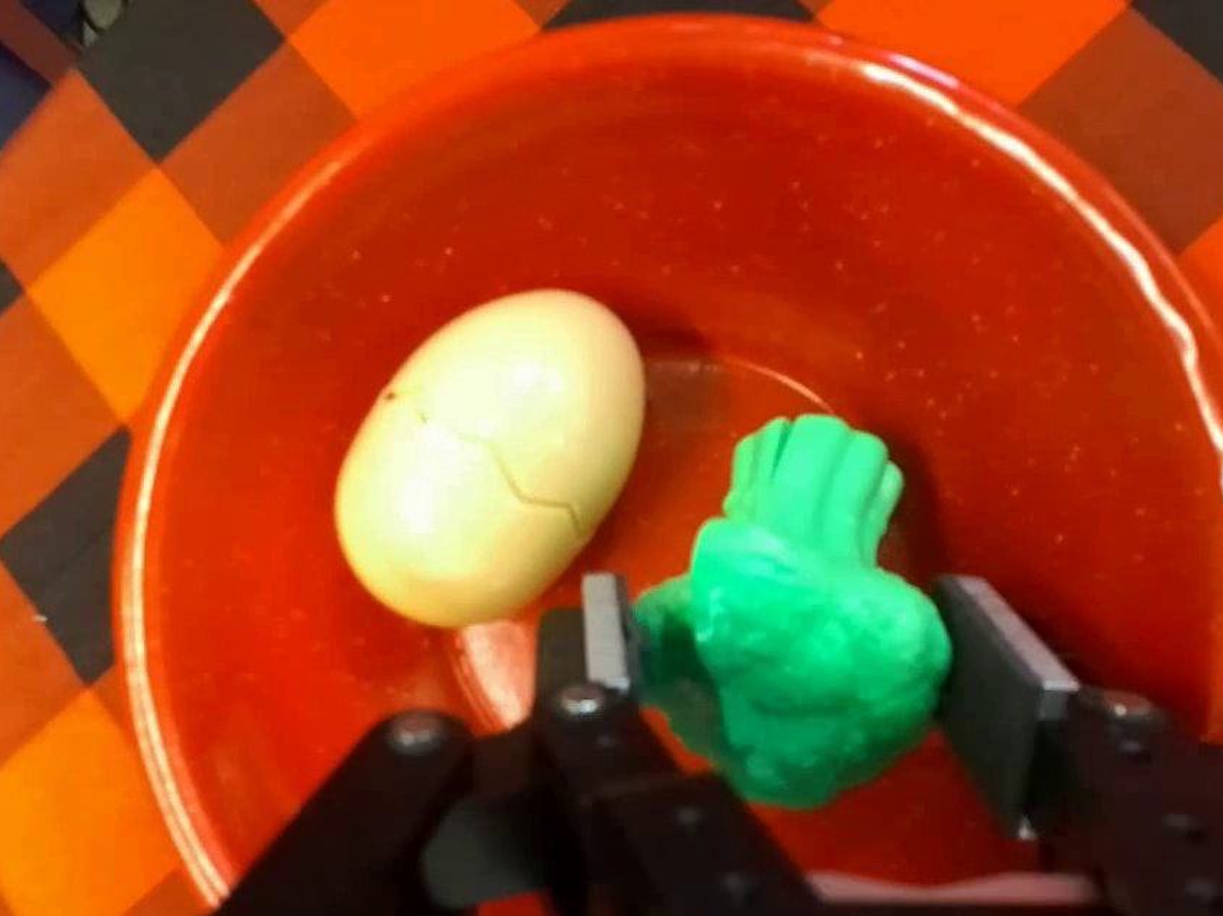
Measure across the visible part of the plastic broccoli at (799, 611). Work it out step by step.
Actual size: about 4.0 cm
Edge pixels: (694, 543), (937, 699)
Apparent size = sqrt((937 - 694)^2 + (699 - 543)^2) = 289 px
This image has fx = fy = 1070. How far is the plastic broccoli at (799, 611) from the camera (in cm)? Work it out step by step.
Depth = focal length * actual size / apparent size = 1070 * 4.0 / 289 = 14.8 cm
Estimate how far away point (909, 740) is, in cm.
15.3
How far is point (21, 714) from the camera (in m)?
0.23
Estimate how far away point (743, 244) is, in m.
0.18
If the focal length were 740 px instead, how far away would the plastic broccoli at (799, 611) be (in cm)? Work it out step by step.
Depth = focal length * actual size / apparent size = 740 * 4.0 / 289 = 10.2 cm
